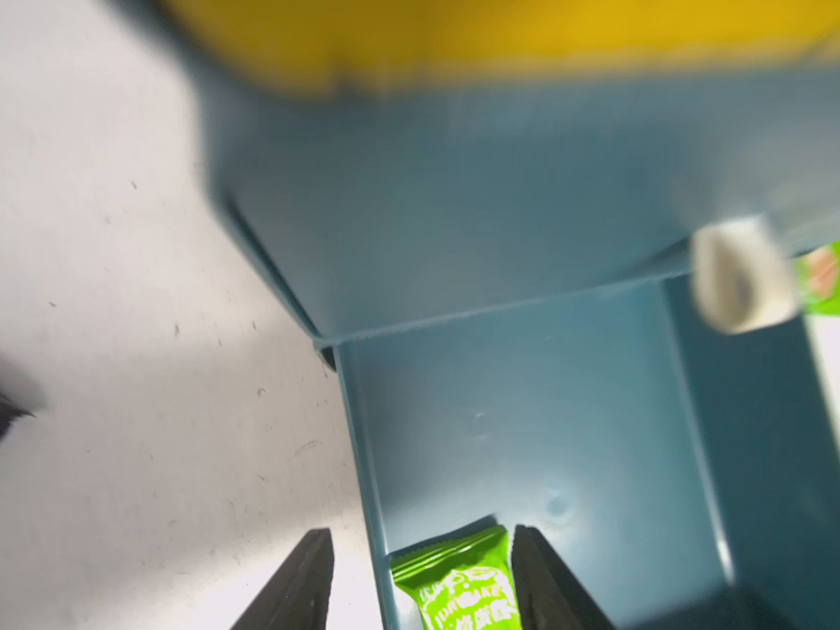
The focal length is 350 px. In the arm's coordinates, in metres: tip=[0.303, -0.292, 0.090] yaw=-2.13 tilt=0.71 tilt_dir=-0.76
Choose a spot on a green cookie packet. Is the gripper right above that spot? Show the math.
Green cookie packet: pixel (454, 576)
Spot straight below the gripper: (363, 474)
Error right in the picture ≈ 0.041 m
Error up in the picture ≈ -0.041 m
Picture right, in the arm's axes = (cos(yaw), sin(yaw)) = (cos(-2.13), sin(-2.13)) = (-0.531, -0.848)
Picture up, in the arm's axes = (-sin(yaw), cos(yaw)) = (0.848, -0.531)
Move = error right · picture right + error up · picture up = 0.041 · (-0.531, -0.848) + (-0.041) · (0.848, -0.531) = (-0.057, -0.013) m
Goal = tip + move = (0.303, -0.292) + (-0.057, -0.013) = (0.246, -0.305) m
Length of the move = √((-0.057)² + (-0.013)²) = 0.058 m
Lined up (within 0.02 m)? 0.058 ≥ 0.02, so no
